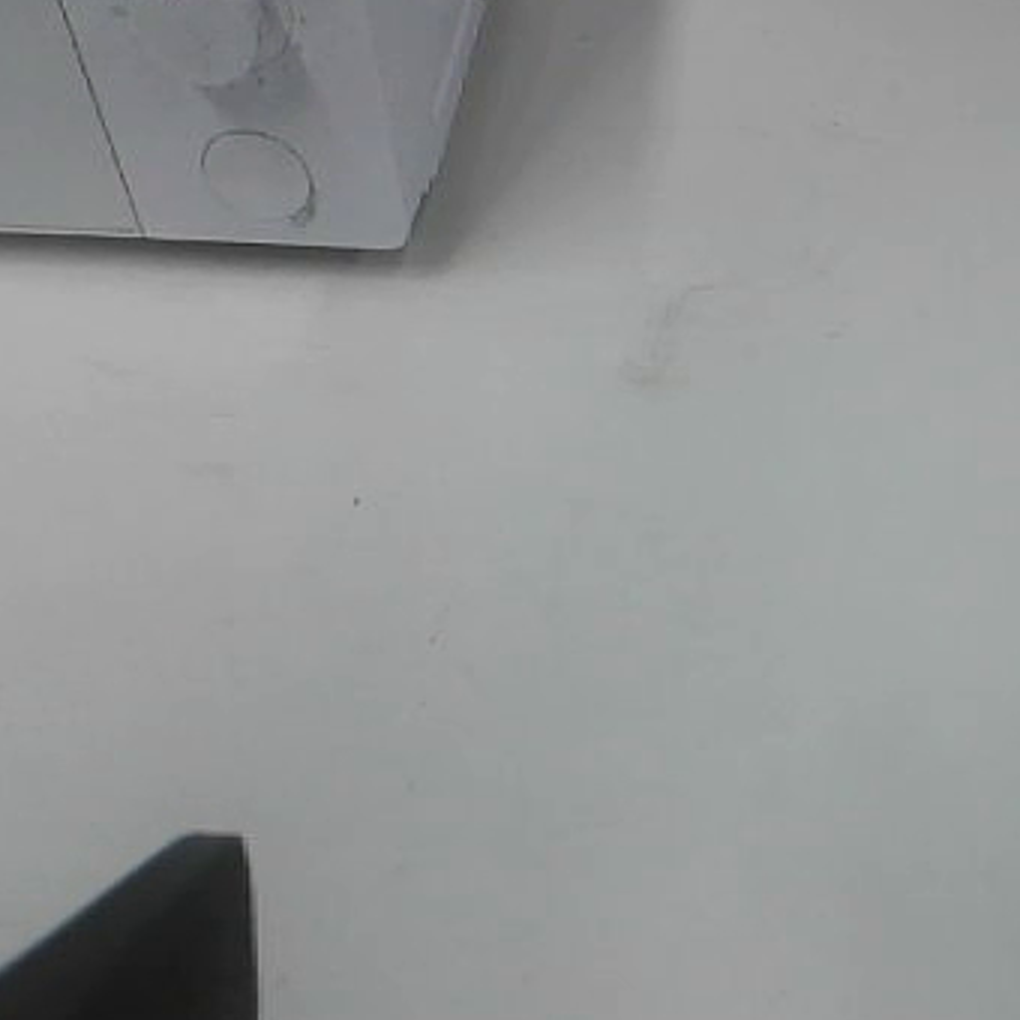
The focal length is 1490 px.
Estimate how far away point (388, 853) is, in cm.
38.4
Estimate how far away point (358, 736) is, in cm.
40.7
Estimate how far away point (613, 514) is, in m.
0.459
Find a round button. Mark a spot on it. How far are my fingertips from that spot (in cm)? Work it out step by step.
Where the fingertips would meet: at (692, 937), depth ≈ 12.0 cm
Round button: at (259, 178), depth ≈ 49.6 cm
Forward = object depth - fingertip depth = 49.6 - 12.0 = 37.6 cm
Right of the fingertips ≈ -14.2 cm
Down from the fingertips ≈ -15.3 cm
Straight-line distance = sqrt(forward^2 + right^2 + down^2) = sqrt(37.6^2 + (-14.2)^2 + (-15.3)^2) = 43.0 cm
